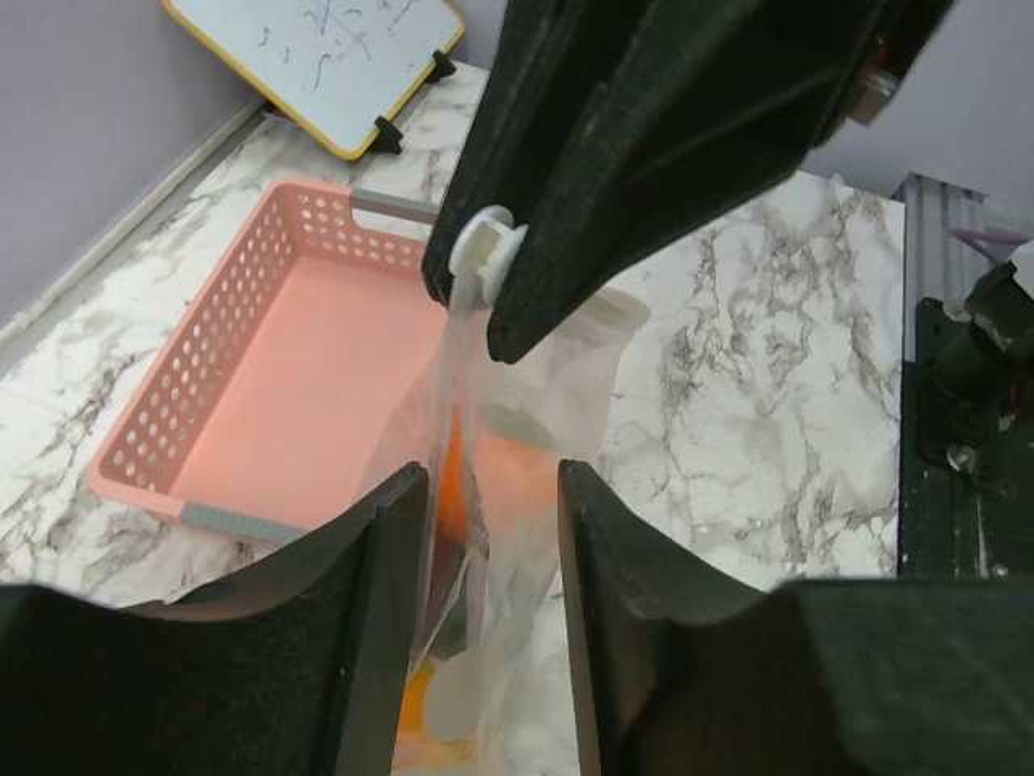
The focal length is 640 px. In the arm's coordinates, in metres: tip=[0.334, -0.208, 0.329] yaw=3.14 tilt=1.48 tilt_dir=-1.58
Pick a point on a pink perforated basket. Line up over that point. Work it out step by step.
Pink perforated basket: pixel (246, 435)
Going straight down, the gripper lands at: (492, 475)
Error right in the picture ≈ -0.178 m
Error up in the picture ≈ 0.183 m
Picture right, in the arm's axes = (cos(yaw), sin(yaw)) = (cos(3.14), sin(3.14)) = (-1.000, 0.002)
Picture up, in the arm's axes = (-sin(yaw), cos(yaw)) = (-0.002, -1.000)
Move = error right * picture right + error up * picture up = -0.178 * (-1.000, 0.002) + 0.183 * (-0.002, -1.000) = (0.178, -0.183) m
Target = tip + move = (0.334, -0.208) + (0.178, -0.183) = (0.512, -0.391) m
Length of the move = sqrt(0.178^2 + (-0.183)^2) = 0.255 m
Lined up already (within 0.02 m)? 0.255 >= 0.02, so no
